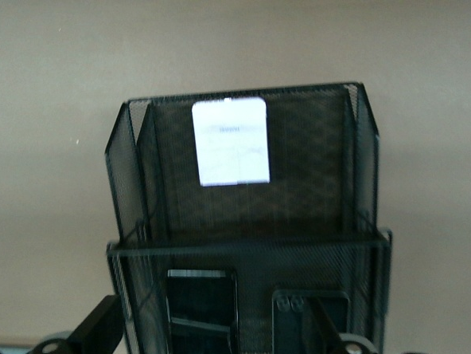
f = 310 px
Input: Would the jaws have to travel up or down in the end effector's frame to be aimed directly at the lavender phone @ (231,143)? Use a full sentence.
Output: For pointing at the lavender phone @ (231,143), the required vertical shift in gripper coordinates is up.
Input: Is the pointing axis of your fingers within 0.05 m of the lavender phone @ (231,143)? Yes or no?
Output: no
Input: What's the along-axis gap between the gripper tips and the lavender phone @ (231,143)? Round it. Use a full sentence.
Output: Ignoring sideways offset, the lavender phone @ (231,143) is ahead of the fingertips along the approach axis by 23 cm.
